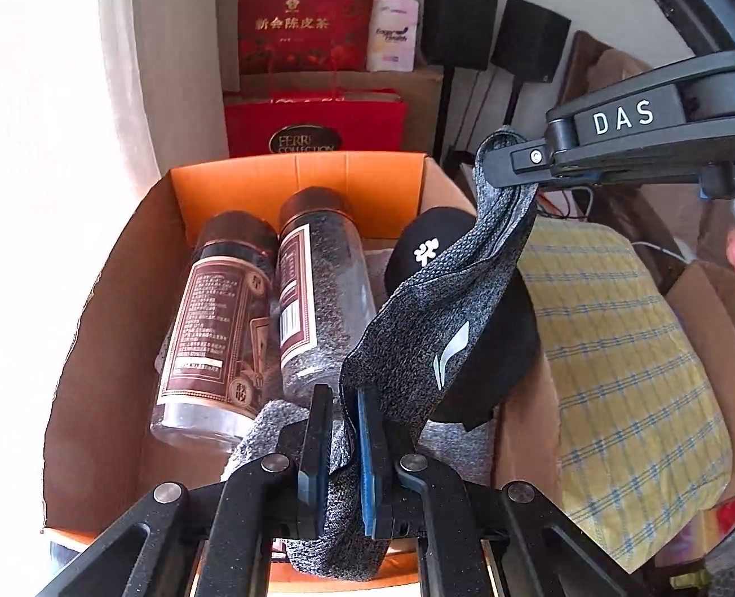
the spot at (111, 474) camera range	0.15 m
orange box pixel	(288, 180)
